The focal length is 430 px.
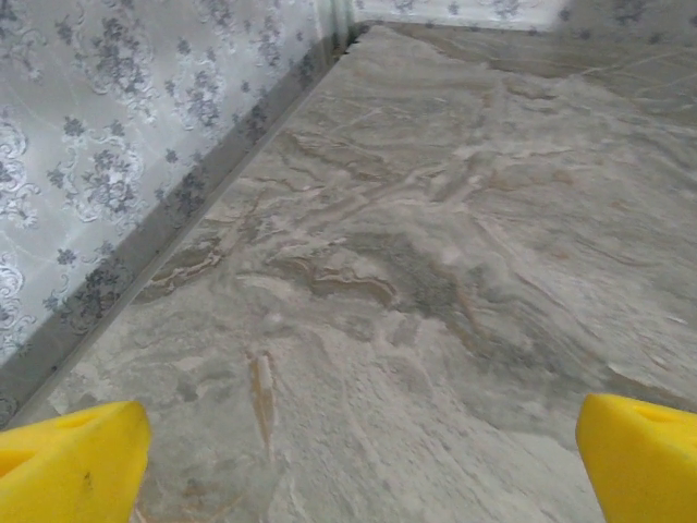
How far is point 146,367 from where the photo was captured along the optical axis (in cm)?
24.2

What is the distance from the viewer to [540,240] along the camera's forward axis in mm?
270

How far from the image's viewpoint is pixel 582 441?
93 mm

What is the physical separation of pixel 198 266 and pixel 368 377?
5.56 inches

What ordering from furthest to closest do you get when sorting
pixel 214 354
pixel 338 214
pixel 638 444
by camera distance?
pixel 338 214, pixel 214 354, pixel 638 444

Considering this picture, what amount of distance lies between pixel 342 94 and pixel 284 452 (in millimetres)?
328

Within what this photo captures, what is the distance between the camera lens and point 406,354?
230 mm

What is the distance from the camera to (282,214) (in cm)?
31.2

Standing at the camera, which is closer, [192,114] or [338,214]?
[338,214]

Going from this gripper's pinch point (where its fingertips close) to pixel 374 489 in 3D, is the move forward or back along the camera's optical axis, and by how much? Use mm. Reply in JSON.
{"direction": "forward", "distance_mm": 97}

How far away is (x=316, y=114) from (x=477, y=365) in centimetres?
27.4

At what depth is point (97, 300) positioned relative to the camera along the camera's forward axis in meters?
0.323

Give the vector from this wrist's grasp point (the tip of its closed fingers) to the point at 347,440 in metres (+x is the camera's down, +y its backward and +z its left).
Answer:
(0.051, -0.112, 0.004)

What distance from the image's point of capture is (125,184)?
0.324 m

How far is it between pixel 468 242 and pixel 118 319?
227 millimetres

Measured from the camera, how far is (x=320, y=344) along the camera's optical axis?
9.44 inches

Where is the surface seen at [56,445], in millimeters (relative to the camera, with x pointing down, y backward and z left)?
(31, -72, 51)

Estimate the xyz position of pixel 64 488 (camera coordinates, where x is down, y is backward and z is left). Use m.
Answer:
(0.037, -0.070, 0.048)

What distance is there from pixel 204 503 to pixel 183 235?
18.7 cm

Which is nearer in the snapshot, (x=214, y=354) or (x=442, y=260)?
(x=214, y=354)

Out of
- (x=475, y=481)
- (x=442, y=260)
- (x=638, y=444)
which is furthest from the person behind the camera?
(x=442, y=260)

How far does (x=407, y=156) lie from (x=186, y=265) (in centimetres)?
18.5

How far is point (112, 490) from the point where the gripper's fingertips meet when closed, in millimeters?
50

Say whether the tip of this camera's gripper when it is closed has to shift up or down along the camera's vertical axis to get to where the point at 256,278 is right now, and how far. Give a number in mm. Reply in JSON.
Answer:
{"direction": "up", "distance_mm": 25}

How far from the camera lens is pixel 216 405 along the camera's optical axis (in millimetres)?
223

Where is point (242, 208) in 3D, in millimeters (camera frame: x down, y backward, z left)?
(-40, -320, 84)
